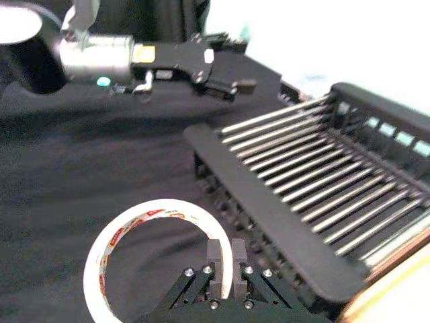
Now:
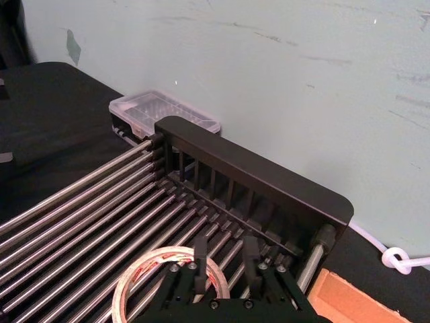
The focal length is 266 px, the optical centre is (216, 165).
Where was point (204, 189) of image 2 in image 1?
[361, 143]
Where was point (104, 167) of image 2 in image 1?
[297, 106]
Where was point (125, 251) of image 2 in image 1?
[298, 168]
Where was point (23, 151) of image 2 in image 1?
[216, 101]
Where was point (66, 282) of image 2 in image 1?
[261, 175]
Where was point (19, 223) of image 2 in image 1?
[250, 125]
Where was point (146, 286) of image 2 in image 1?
[313, 192]
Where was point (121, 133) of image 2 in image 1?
[287, 98]
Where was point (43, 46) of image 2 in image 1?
hidden
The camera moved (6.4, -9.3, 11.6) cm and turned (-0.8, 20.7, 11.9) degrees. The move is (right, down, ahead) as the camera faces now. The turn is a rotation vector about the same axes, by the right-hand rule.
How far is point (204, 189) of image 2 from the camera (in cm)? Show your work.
In image 1: (361, 143)
Lens distortion: small
With the camera's turn undone = (361, 143) rotated by (0.8, -20.7, -11.9) degrees = (247, 125)
Shift in y = 125 - 189 = -64 px
Pixels from centre = 125 - 165 = -40 px
Depth = (focal length × move down - pixels from centre × move ahead) / shift = (266 × (-9.3) - (-40) × 11.6) / (-64) = (-2473.8 - (-464)) / (-64) = -2009.8 / (-64) = 31.4 cm
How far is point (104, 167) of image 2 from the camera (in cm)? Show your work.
In image 1: (297, 106)
Lens distortion: small
With the camera's turn undone = (297, 106) rotated by (0.8, -20.7, -11.9) degrees = (186, 99)
Shift in x = 186 - 104 = 82 px
Pixels from centre = 186 - 216 = -30 px
Depth = (focal length × move right - pixels from centre × move ahead) / shift = (266 × 6.4 - (-30) × 11.6) / 82 = (1702.4 - (-348)) / 82 = 2050.4 / 82 = 25.0 cm
